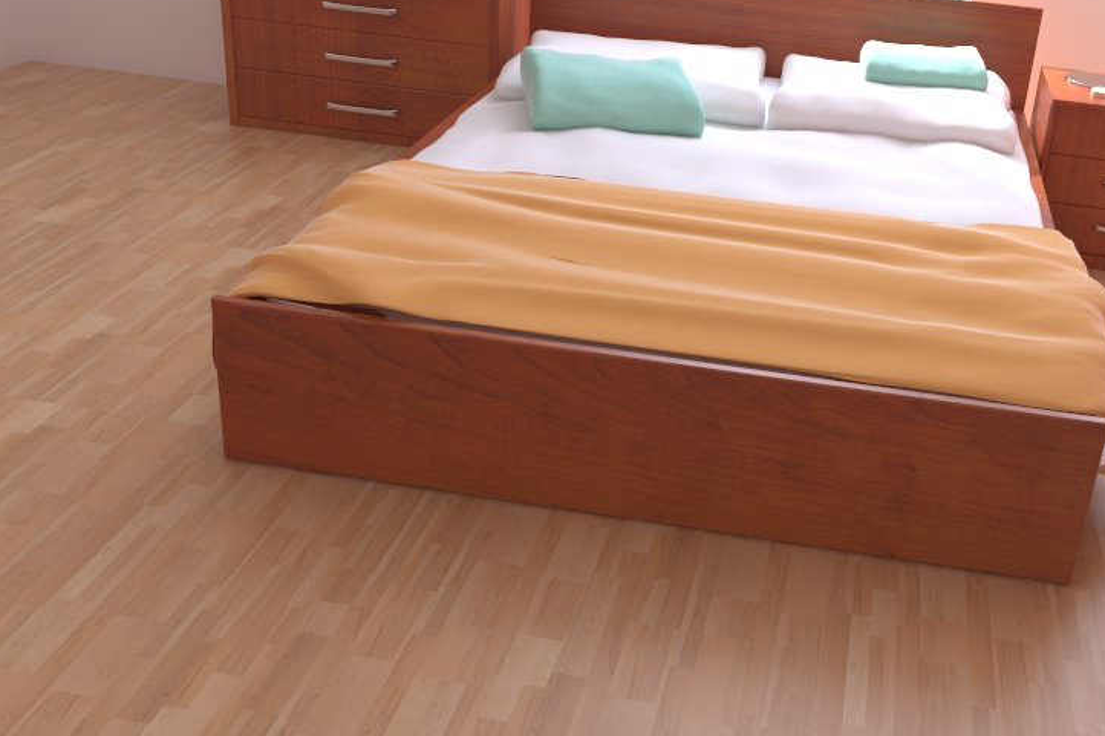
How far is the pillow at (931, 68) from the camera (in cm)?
356.9
